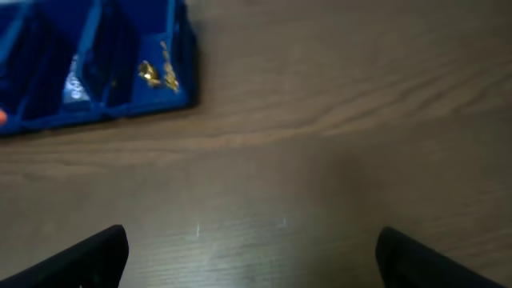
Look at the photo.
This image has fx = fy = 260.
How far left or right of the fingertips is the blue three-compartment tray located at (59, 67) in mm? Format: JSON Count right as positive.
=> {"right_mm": -273}
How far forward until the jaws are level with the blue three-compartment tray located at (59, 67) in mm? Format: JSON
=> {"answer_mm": 287}
